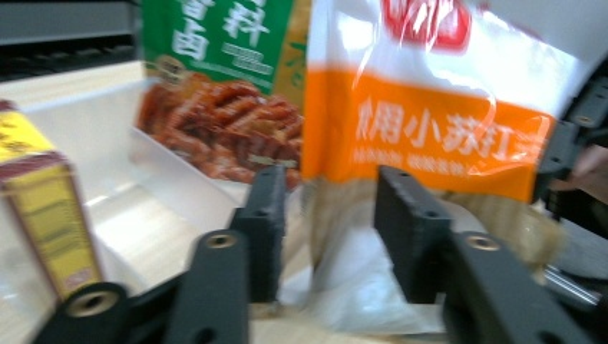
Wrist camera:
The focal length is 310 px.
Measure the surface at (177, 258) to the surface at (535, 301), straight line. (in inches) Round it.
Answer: 9
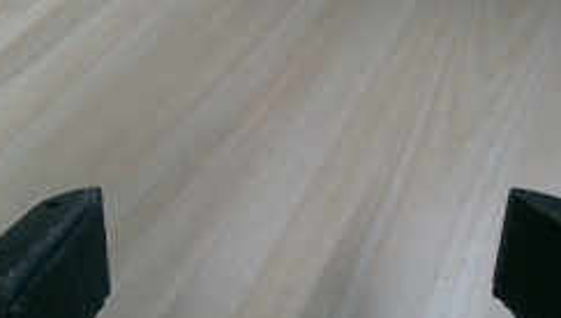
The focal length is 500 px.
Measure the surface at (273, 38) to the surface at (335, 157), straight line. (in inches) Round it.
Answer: 2
